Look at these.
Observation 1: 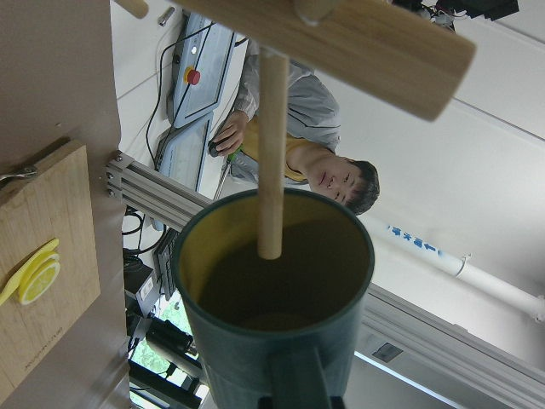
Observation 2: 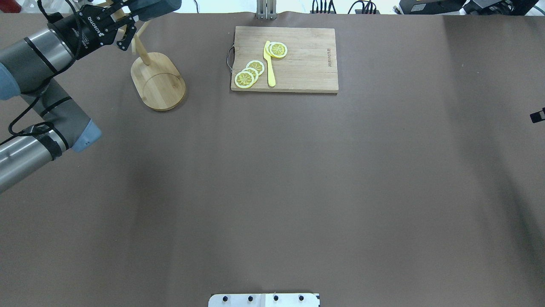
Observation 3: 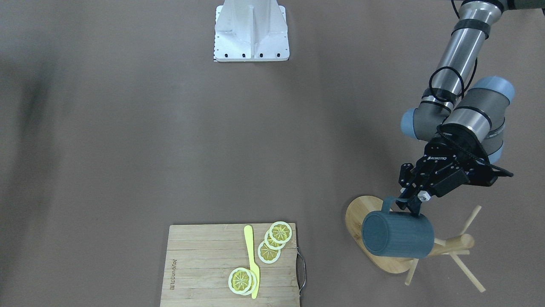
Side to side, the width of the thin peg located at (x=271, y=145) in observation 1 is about 10 mm.
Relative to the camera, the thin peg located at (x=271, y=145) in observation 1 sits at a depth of 142 mm.
